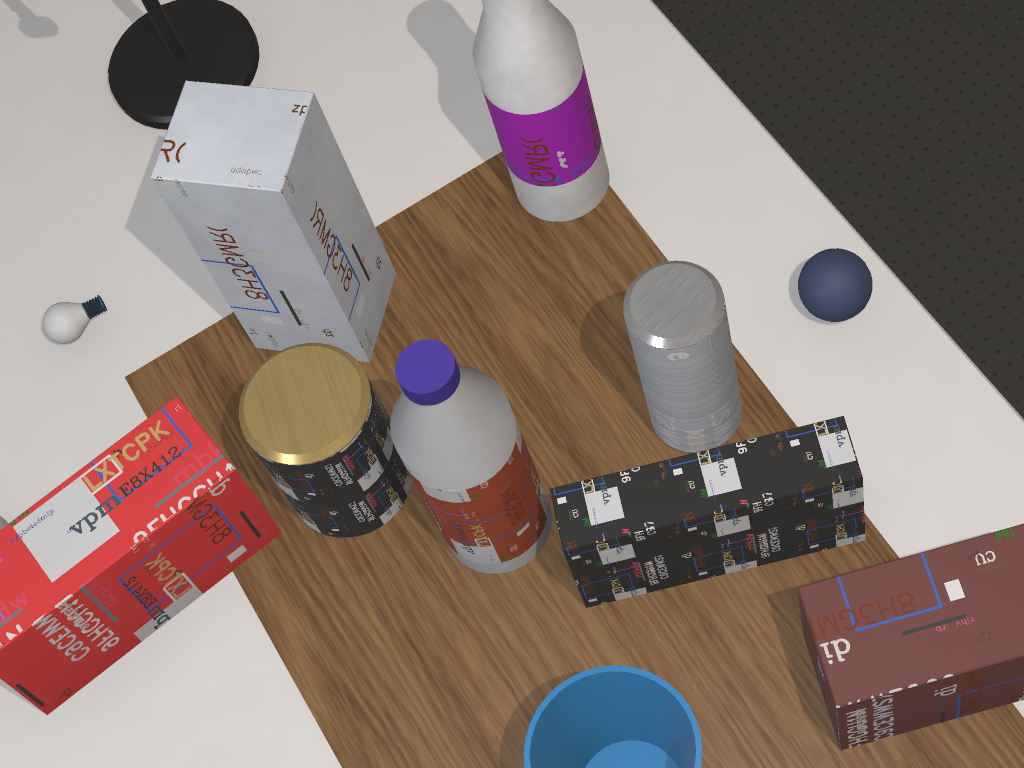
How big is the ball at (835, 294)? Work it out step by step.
True size ≈ 4.2 cm
Opposite edges: (835, 248), (835, 321)
Size in the image = 321 - 248 = 73 px
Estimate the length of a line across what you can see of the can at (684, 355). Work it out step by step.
True size ≈ 5.1 cm
Opposite edges: (638, 367), (731, 344)
Size in the image = √((731 - 638)² + (367 - 344)²) = 96 px
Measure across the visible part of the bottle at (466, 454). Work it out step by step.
True size ≈ 6.1 cm
Opposite edges: (413, 481), (519, 428)
Size in the image = √((519 - 413)² + (481 - 428)²) = 119 px
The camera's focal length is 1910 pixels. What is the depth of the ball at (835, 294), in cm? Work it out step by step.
Depth = focal length × true size / size in the image = 1910 × 4.2 / 73 = 109.9 cm
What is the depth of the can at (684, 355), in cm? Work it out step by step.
Depth = focal length × true size / size in the image = 1910 × 5.1 / 96 = 101.5 cm
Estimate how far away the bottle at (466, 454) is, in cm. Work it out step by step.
Depth = focal length × true size / size in the image = 1910 × 6.1 / 119 = 97.9 cm
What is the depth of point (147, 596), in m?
1.076
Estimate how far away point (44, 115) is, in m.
1.303
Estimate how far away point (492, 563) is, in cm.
107.2
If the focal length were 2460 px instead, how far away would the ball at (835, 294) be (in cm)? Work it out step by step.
Depth = focal length × true size / size in the image = 2460 × 4.2 / 73 = 141.5 cm
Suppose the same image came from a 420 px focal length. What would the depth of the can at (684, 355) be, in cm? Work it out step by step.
Depth = focal length × true size / size in the image = 420 × 5.1 / 96 = 22.3 cm
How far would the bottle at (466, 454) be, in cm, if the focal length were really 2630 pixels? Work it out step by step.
Depth = focal length × true size / size in the image = 2630 × 6.1 / 119 = 134.8 cm
